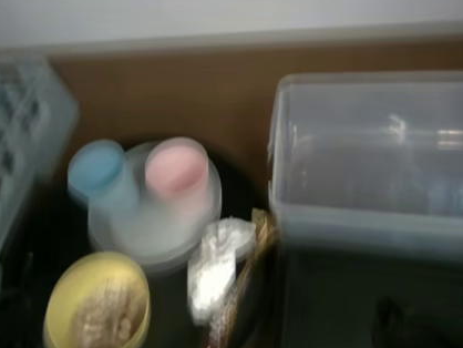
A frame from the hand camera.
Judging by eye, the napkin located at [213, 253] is 40.7 cm from the camera.
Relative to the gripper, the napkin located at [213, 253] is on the right.
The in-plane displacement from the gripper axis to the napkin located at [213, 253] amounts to 1.5 cm to the right and 17.8 cm down.
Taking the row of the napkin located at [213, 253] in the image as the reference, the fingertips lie below it.
